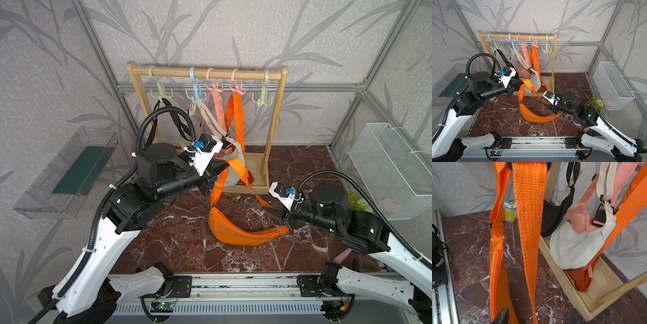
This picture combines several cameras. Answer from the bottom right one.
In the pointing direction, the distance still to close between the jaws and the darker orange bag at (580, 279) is 25.0cm.
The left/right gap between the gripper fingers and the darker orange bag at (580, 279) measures 14.9cm to the right.
